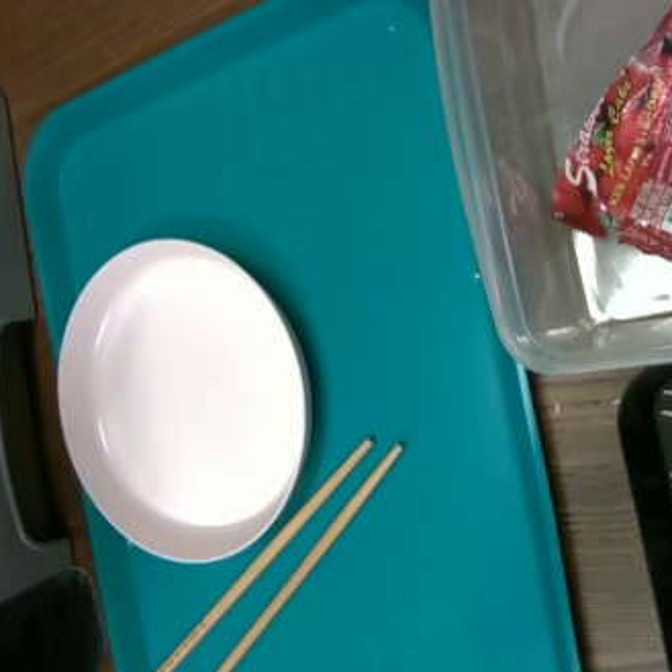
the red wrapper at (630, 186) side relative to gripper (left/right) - Right.
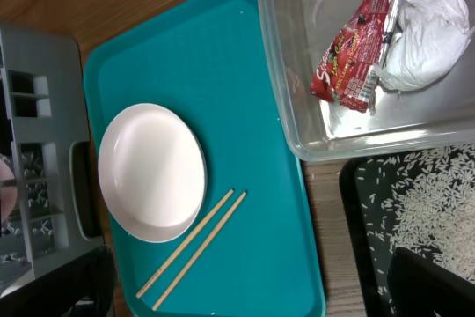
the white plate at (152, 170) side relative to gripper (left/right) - Left.
